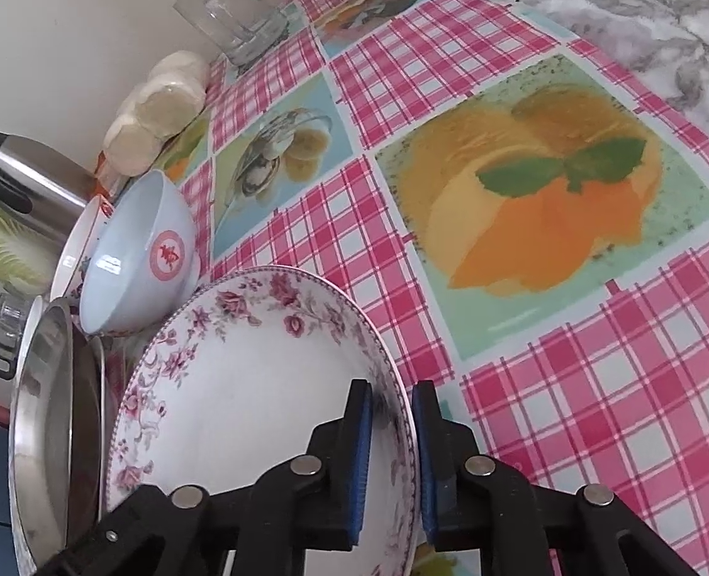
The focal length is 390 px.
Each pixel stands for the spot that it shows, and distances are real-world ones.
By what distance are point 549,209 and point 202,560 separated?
148 millimetres

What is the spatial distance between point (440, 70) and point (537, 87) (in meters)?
0.06

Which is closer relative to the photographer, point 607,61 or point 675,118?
point 675,118

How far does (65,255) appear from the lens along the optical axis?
0.32 meters

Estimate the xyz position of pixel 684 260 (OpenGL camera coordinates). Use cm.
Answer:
(10.7, 0.9, -9.2)

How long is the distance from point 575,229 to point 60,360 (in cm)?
39.9

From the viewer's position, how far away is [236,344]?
0.18m

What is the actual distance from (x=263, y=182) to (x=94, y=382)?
184 millimetres

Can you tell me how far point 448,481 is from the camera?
0.07 metres

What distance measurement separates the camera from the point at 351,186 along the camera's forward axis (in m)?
0.19

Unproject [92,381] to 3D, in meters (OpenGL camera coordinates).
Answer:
(-0.185, -0.064, -0.221)

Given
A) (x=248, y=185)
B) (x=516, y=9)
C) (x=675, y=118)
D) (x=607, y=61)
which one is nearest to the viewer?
(x=675, y=118)

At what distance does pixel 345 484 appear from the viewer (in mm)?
75

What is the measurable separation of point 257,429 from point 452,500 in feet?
0.36

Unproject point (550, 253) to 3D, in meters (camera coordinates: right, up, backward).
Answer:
(0.068, 0.012, -0.121)

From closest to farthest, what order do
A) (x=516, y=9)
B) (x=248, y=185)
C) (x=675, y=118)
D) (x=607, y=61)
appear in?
(x=675, y=118) → (x=607, y=61) → (x=516, y=9) → (x=248, y=185)

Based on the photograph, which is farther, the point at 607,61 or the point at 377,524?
the point at 607,61

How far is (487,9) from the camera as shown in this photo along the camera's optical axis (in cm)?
19.1

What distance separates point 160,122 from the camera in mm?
370

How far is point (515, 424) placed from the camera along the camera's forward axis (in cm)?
10.8

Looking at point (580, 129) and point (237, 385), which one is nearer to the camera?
point (580, 129)

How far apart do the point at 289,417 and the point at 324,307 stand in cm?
4.9

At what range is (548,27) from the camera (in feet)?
0.52
